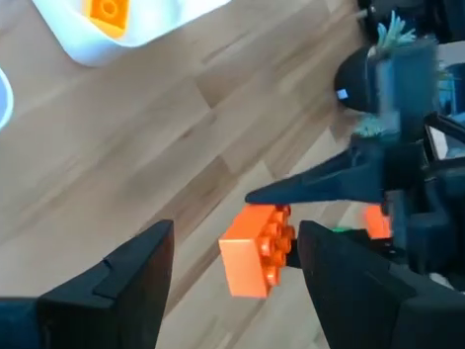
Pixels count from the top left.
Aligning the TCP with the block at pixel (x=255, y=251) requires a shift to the right.
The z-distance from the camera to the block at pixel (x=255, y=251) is 7 in.
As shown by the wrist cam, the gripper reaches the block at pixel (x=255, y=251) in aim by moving down.
